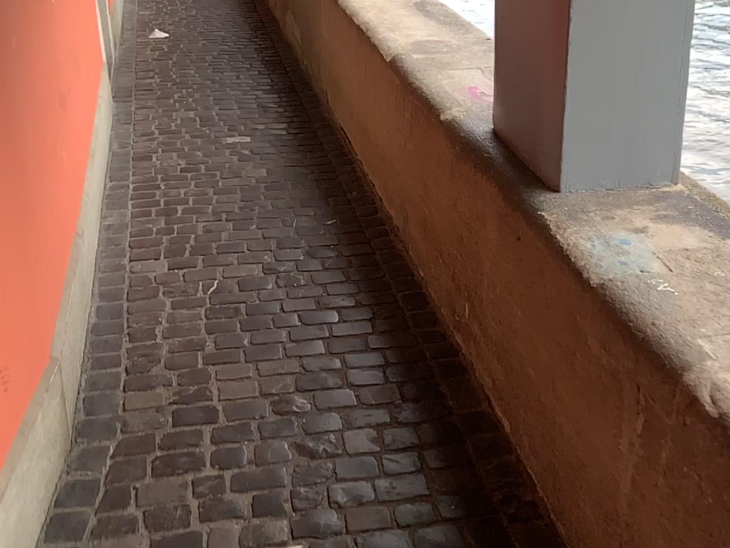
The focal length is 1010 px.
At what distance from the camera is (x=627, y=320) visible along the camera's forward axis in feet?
5.43

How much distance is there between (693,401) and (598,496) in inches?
17.4

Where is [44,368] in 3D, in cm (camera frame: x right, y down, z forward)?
(-68, 20, 220)

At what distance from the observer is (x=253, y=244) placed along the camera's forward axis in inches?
134

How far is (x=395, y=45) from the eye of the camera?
3389 millimetres

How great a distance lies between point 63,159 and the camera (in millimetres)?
2725

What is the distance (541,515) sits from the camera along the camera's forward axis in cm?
212

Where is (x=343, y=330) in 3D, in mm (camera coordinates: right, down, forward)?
(-60, 156, 2843)

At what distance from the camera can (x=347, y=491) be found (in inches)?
85.9

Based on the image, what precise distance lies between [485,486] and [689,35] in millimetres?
1044

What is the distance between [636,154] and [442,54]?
1268mm

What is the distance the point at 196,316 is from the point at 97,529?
3.05 ft

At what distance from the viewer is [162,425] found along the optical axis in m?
2.41

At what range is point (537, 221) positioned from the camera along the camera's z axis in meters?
2.05

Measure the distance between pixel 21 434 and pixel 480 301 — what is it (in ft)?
3.58

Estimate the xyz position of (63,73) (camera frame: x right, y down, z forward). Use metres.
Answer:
(-0.85, -0.56, 2.84)

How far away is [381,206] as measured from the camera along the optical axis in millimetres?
3627
